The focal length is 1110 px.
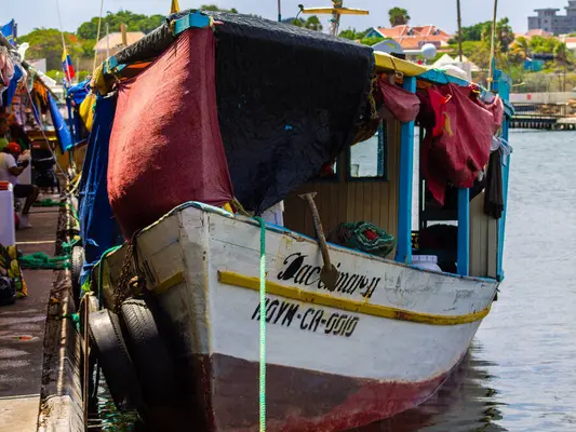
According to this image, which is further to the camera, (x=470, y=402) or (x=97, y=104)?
(x=470, y=402)

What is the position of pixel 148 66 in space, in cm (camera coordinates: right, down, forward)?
(-102, -110, 816)

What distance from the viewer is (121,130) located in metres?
8.12

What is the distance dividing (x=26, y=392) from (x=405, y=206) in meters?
3.36

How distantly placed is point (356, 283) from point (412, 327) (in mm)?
1201

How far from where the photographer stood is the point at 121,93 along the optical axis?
8.61 meters

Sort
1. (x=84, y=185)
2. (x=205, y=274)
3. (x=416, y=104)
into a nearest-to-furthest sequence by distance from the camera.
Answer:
(x=205, y=274), (x=416, y=104), (x=84, y=185)

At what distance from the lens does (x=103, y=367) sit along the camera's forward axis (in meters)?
7.70

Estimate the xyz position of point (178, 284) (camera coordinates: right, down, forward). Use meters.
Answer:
(-0.73, 0.46, 7.41)

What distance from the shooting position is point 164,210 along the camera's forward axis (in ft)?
24.5

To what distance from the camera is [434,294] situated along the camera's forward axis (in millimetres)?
9289

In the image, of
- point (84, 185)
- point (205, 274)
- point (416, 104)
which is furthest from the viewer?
point (84, 185)

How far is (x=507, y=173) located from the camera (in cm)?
1283

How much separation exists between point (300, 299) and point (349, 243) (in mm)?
1123

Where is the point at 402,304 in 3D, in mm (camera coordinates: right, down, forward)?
(901, 693, 8721)

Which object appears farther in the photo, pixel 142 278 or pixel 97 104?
pixel 97 104

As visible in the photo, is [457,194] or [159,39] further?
[457,194]

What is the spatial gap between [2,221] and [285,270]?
5083 millimetres

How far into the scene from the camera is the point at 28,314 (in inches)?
401

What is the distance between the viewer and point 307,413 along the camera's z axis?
826 centimetres

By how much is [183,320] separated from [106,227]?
2354 millimetres

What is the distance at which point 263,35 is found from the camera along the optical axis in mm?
7587

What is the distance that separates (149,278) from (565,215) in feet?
85.6
